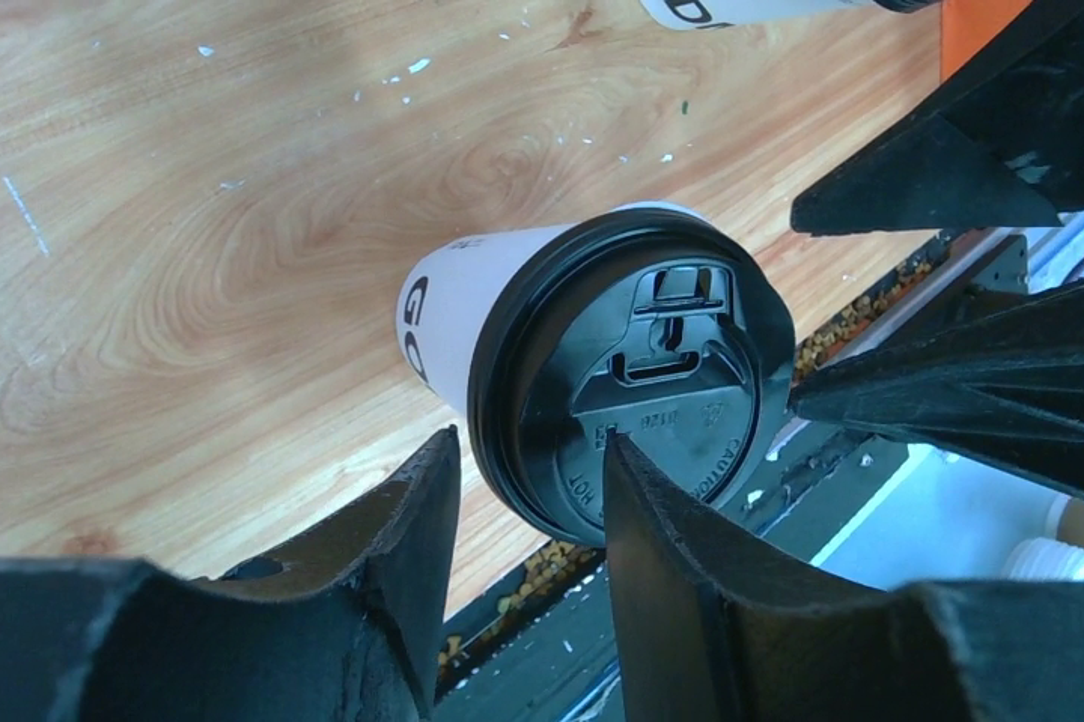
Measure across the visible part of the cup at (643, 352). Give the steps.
Actual span ~ 8.4 cm
Edge pixels: (463, 414), (783, 305)
Apparent span = sqrt((783 - 463)**2 + (414 - 305)**2) = 338 px
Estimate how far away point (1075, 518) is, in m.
0.64
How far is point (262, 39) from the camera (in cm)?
20.6
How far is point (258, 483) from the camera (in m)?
0.23
